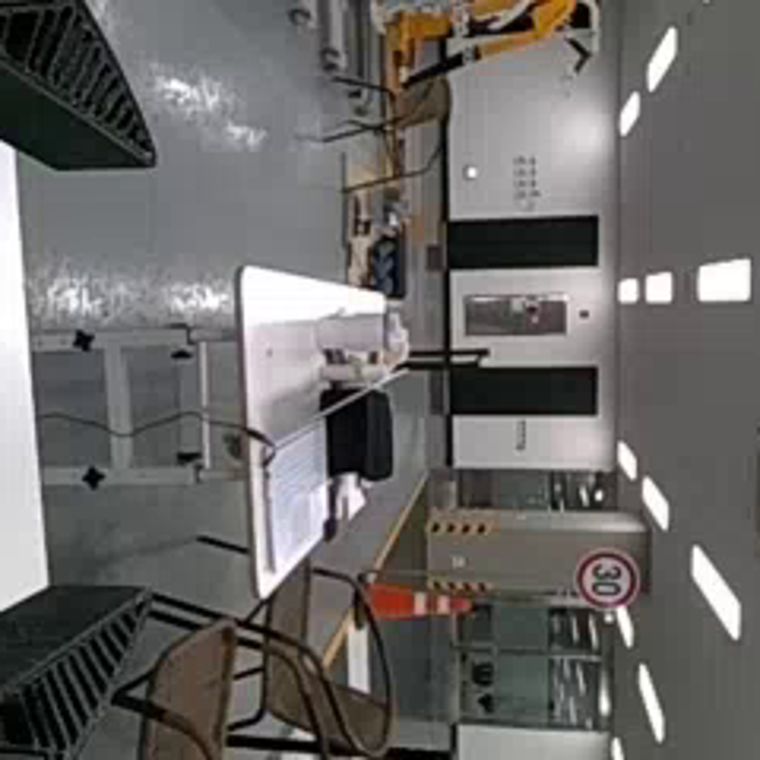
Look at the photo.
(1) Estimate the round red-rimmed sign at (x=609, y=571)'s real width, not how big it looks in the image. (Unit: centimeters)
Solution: about 43.1 centimeters
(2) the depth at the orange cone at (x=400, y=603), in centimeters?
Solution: about 488.2 centimeters
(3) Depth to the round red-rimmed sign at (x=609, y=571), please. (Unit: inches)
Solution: about 192.2 inches
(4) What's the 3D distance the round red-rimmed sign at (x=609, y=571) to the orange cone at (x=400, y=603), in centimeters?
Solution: about 150.8 centimeters
